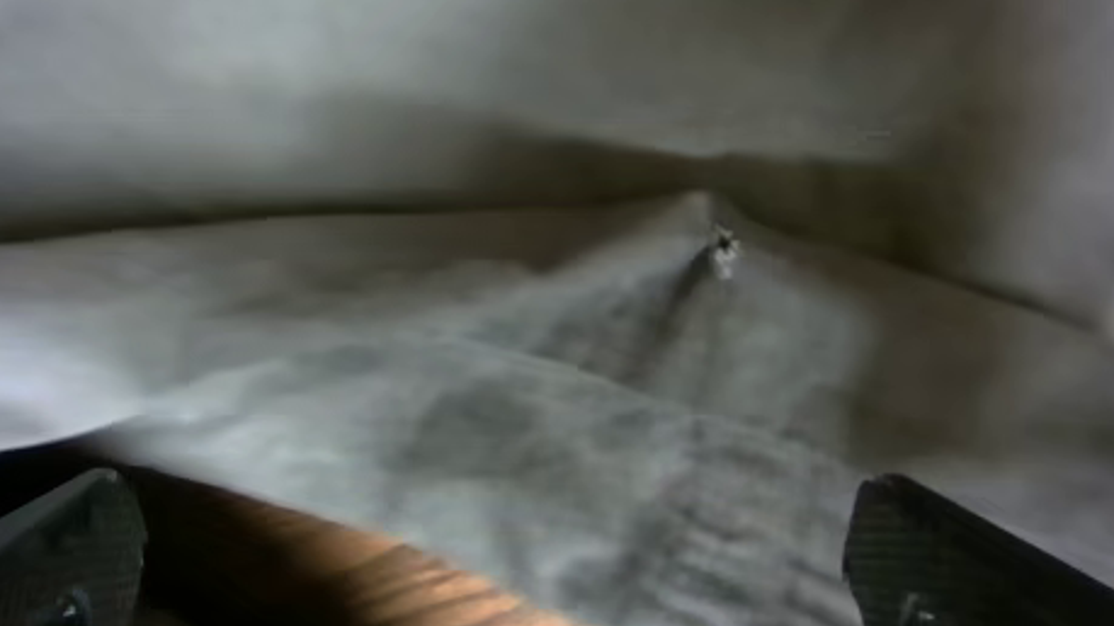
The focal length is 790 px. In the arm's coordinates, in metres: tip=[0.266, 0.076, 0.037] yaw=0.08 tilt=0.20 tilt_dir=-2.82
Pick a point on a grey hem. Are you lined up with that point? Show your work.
Grey hem: pixel (525, 403)
Going straight down, the gripper lands at: (544, 315)
Gap right in the image ≈ -0.003 m
Gap up in the image ≈ -0.022 m
Image right, in the arm's axes = (cos(yaw), sin(yaw)) = (cos(0.08), sin(0.08)) = (0.997, 0.080)
Image up, in the arm's axes = (-sin(yaw), cos(yaw)) = (-0.080, 0.997)
Move = gap right × image right + gap up × image up = -0.003 × (0.997, 0.080) + (-0.022) × (-0.080, 0.997) = (-0.001, -0.022) m
New position = tip + move = (0.266, 0.076) + (-0.001, -0.022) = (0.265, 0.054) m
Length of the move = √((-0.001)² + (-0.022)²) = 0.022 m
Lined up (within 0.02 m)? 0.022 ≥ 0.02, so no
